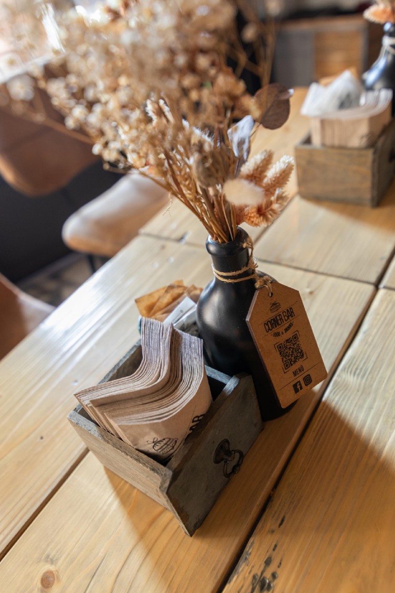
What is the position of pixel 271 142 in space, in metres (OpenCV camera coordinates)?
(0.23, -0.48, 1.44)

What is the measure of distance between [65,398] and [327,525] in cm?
51

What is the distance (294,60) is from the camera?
3.26 meters

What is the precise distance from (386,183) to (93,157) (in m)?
1.58

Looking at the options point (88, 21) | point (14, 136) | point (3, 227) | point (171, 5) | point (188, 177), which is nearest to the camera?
point (171, 5)

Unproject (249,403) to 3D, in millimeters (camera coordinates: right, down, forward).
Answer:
(73, 150, 647)

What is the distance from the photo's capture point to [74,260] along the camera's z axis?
9.69 ft

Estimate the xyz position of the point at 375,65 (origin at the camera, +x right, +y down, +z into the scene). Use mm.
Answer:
(466, -604, 1213)

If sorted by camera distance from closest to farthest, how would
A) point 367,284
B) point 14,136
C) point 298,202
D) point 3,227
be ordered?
point 367,284, point 298,202, point 14,136, point 3,227

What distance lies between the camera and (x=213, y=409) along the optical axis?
1.95ft

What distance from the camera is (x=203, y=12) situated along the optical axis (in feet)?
1.20

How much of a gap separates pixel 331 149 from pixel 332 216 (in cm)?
16

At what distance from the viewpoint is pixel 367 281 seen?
35.8 inches

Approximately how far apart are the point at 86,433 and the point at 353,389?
1.36 ft

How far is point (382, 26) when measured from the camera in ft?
10.1

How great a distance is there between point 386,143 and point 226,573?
3.20 feet

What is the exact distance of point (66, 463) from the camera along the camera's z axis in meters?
0.75

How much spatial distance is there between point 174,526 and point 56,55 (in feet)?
1.97

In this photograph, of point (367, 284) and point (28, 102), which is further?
point (28, 102)

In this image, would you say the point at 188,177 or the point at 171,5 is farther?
the point at 188,177

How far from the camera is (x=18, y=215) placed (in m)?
2.67

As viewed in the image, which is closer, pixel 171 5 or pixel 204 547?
pixel 171 5

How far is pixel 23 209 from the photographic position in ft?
8.79
